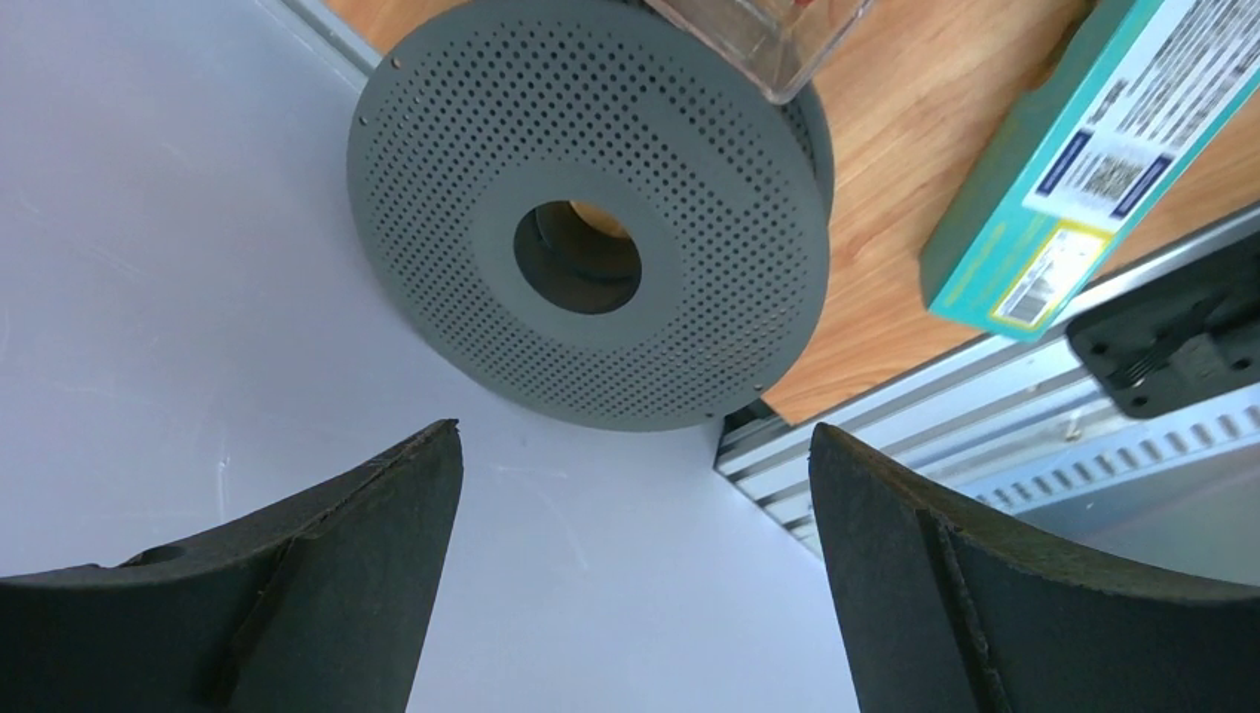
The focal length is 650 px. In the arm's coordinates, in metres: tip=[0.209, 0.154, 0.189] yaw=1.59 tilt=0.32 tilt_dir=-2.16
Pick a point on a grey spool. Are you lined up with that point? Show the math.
Grey spool: at (544, 103)
Going straight down, the gripper lands at: (721, 214)
Gap right in the image ~ -0.064 m
Gap up in the image ~ 0.034 m
Image right, in the arm's axes = (cos(yaw), sin(yaw)) = (cos(1.59), sin(1.59)) = (-0.019, 1.000)
Image up, in the arm's axes = (-sin(yaw), cos(yaw)) = (-1.000, -0.019)
Move = gap right * image right + gap up * image up = -0.064 * (-0.019, 1.000) + 0.034 * (-1.000, -0.019) = (-0.033, -0.065) m
New position = tip + move = (0.209, 0.154) + (-0.033, -0.065) = (0.176, 0.089) m
Length of the move = sqrt((-0.033)**2 + (-0.065)**2) = 0.073 m
Lined up (within 0.02 m)? 0.073 >= 0.02, so no
